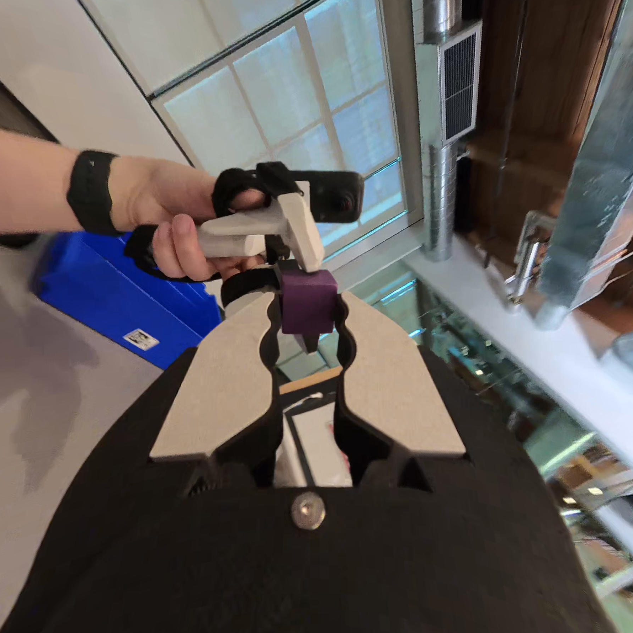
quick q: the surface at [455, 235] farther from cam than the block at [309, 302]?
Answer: yes
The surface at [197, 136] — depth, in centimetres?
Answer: approximately 242.9 centimetres
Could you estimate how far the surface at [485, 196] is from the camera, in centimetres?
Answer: approximately 329.5 centimetres
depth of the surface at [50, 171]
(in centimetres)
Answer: approximately 22.4 centimetres
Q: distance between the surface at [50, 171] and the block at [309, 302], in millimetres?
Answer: approximately 257 millimetres
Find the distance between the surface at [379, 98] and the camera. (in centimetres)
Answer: approximately 281.5 centimetres
